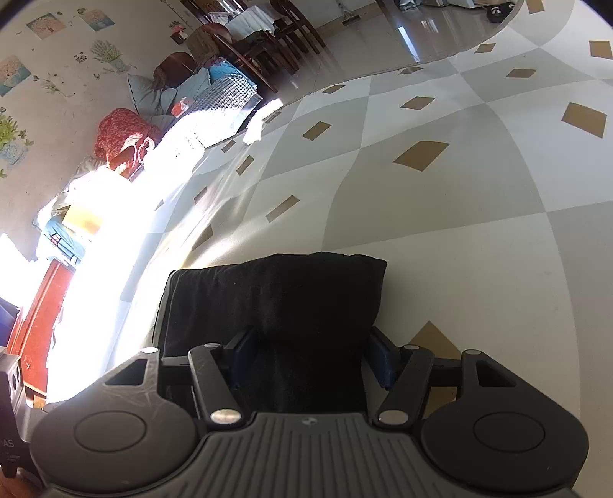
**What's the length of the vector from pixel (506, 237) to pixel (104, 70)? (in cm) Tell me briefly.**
Approximately 262cm.

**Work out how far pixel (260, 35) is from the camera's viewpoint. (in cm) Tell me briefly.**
It's roughly 180cm from the lens.

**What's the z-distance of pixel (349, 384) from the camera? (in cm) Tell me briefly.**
The camera is 13cm from pixel (349, 384).

